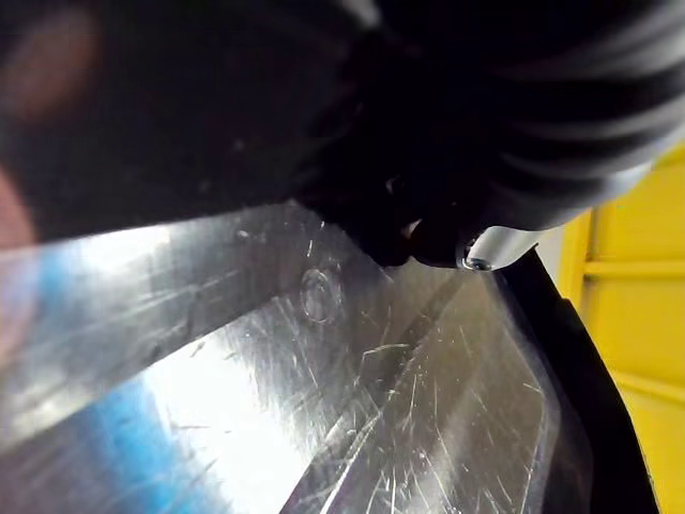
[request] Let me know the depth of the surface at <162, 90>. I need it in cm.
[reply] Approximately 6.5 cm.
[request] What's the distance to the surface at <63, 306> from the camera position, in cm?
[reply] I'd estimate 5.4 cm.
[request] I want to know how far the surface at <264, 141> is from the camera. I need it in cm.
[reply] The camera is 7.7 cm from the surface at <264, 141>.
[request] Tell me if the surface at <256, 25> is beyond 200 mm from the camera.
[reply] no
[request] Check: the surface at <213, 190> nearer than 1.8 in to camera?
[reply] no
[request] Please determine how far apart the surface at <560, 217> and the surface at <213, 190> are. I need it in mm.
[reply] Roughly 79 mm in a straight line.
